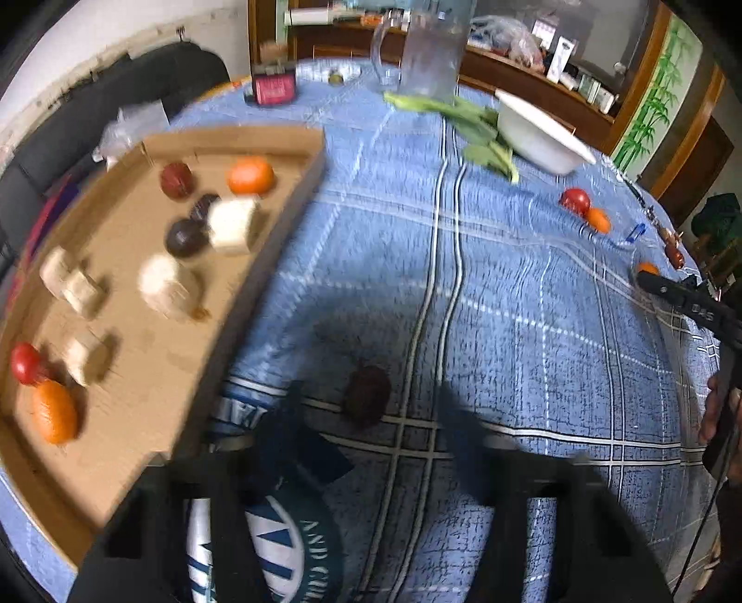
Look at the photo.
will need to grip the dark wrinkled date, how wide is it
I need it in cm. Round it.
about 2 cm

Roughly how far is the dark wrinkled date at pixel (367, 401) from the brown cardboard tray at pixel (283, 218) in the actual scene? I need it in cm. Round it.
about 10 cm

I need the length of the dark wrinkled date. I need it in cm. Round it.
about 3 cm

